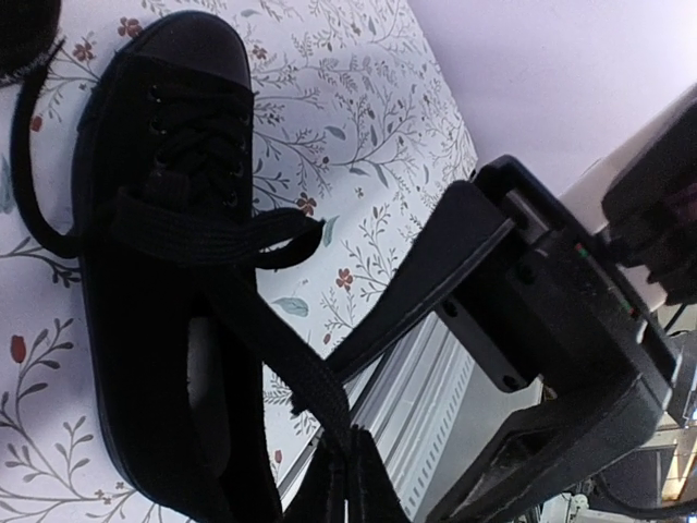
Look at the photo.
Question: How far from the camera would you say the spot at pixel (160, 163) is in cm?
Answer: 13.5 centimetres

Question: Find the real distance, not the image one, between the spot at pixel (618, 321) and the spot at pixel (160, 163). [cm]
Answer: 17.3 centimetres

Question: What's the distance from my viewpoint to the spot at pixel (633, 307) in cm?
Answer: 9.6 centimetres

Question: How do the spot at pixel (405, 60) and the spot at pixel (172, 295) compare, which is closer to the camera?
Answer: The spot at pixel (172, 295)

Question: What's the z-distance of the spot at pixel (618, 321) from the camera in cm?
Answer: 9.0 centimetres

Question: Please verify whether the lens is less than 50 centimetres from the spot at pixel (363, 112).
Answer: Yep

Question: What is the depth value of the spot at pixel (557, 94) in cm?
Answer: 55.0 centimetres

